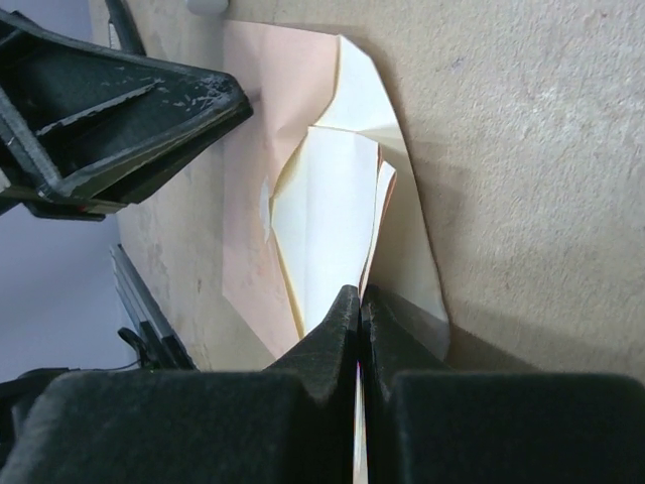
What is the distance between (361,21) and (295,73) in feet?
0.136

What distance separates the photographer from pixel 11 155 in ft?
0.611

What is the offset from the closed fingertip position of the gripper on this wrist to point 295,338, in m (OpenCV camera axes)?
(-0.025, 0.019, 0.067)

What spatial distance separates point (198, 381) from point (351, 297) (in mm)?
94

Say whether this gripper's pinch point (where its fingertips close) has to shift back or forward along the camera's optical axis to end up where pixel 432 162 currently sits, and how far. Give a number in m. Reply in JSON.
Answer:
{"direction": "back", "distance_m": 0.025}

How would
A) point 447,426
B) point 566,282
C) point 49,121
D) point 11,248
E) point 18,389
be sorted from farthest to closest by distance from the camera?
point 11,248
point 18,389
point 49,121
point 566,282
point 447,426

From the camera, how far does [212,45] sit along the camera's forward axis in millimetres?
243

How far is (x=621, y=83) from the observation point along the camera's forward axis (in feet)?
0.256

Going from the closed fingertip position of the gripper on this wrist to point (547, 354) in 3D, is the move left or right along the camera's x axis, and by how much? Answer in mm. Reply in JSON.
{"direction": "right", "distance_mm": 42}

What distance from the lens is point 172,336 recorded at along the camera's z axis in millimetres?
473

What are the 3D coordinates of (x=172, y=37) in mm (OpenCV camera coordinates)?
(-98, -134, 298)

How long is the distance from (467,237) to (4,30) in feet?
0.642

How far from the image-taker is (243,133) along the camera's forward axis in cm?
22.6

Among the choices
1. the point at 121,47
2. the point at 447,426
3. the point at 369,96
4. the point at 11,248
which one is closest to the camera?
the point at 447,426

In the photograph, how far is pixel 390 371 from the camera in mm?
75

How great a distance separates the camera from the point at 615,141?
81mm

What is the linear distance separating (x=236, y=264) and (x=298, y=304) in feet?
0.250

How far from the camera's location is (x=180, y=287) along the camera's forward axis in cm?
39.7

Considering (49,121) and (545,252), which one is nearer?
(545,252)

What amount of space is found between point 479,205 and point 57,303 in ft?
2.359

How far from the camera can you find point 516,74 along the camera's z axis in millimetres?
96

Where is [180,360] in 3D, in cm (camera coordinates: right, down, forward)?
(-13.9, 11.7, 44.5)

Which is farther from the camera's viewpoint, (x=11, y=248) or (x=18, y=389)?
(x=11, y=248)

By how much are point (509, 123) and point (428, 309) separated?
58 mm

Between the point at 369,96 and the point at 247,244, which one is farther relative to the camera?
the point at 247,244

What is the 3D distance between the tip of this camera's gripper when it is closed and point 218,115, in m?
0.110

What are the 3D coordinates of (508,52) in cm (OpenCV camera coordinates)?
(4.3, -4.4, 9.7)
